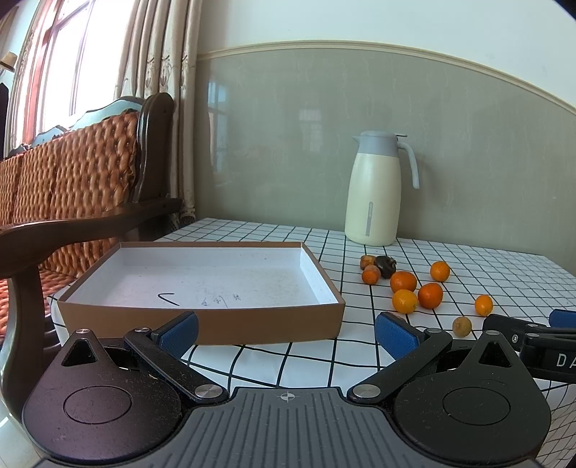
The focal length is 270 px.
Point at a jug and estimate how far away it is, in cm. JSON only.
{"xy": [373, 210], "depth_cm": 58.5}
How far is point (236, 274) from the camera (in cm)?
42.7
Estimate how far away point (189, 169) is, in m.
0.778
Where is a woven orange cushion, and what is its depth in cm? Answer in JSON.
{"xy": [61, 280], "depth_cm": 64.2}
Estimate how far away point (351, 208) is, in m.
0.620
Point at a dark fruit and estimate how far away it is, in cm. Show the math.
Position in the image: (387, 264)
Edge pixels: (385, 255), (385, 278)
Apparent size = 278 - 255 = 23 px
Real size ≈ 4.0 cm
Distance = focal length × real size / apparent size = 270 × 4.0 / 23 = 47.0 cm
